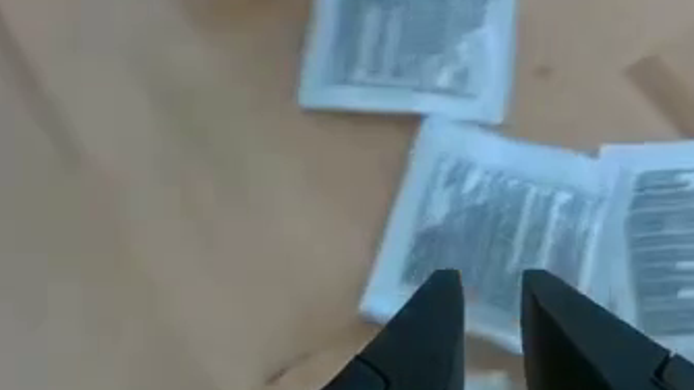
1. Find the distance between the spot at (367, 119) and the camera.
Measured from the camera, the spot at (367, 119) is 18.1 cm away.
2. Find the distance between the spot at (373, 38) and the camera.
Measured from the camera, the spot at (373, 38) is 18.8 cm away.
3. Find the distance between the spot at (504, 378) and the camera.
Measured from the camera, the spot at (504, 378) is 15.2 cm away.
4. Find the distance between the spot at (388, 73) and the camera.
Measured from the camera, the spot at (388, 73) is 18.3 cm away.
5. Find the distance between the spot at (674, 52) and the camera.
Measured from the camera, the spot at (674, 52) is 17.2 cm away.
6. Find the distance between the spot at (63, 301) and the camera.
Measured from the camera, the spot at (63, 301) is 17.9 cm away.
